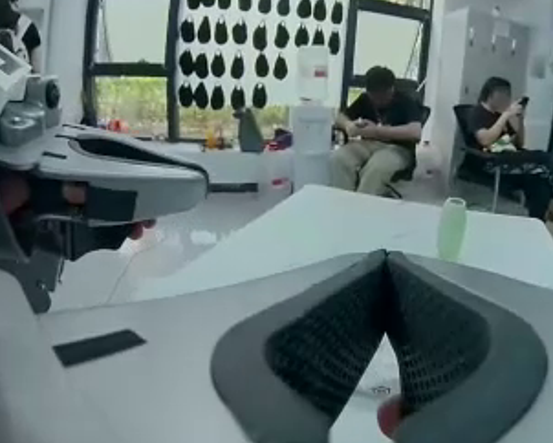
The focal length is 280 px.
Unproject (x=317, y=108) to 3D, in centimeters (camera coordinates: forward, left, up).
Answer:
(204.9, -28.4, 86.1)

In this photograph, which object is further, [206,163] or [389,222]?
[206,163]

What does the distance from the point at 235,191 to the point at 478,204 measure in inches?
86.34

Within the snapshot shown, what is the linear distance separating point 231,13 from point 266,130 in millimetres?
1169

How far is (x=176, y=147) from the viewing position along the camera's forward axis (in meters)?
2.606

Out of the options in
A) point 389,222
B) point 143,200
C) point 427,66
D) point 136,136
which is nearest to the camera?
point 143,200

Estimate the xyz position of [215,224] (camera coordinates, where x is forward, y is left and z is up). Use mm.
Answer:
(2265, 458, -28)

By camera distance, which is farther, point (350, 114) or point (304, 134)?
point (304, 134)

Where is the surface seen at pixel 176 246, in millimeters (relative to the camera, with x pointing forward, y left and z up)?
(2045, 671, -182)

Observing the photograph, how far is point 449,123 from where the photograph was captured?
2.042 meters

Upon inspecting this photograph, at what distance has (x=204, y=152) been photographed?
2.502 meters

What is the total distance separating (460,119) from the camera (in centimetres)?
162.3

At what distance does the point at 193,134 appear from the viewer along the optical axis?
276.1 cm

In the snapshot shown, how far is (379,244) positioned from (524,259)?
312mm

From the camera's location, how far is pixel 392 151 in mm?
1691

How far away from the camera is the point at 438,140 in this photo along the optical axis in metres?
2.277

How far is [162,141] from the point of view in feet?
8.955

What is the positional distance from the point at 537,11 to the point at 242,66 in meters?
3.571

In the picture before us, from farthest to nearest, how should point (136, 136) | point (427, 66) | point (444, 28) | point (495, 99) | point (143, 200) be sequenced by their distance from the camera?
point (136, 136), point (427, 66), point (444, 28), point (495, 99), point (143, 200)

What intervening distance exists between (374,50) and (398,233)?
2502 mm

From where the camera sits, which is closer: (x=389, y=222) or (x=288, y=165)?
(x=389, y=222)

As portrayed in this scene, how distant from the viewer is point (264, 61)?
238.2 centimetres

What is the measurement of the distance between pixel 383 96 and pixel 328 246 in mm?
1442
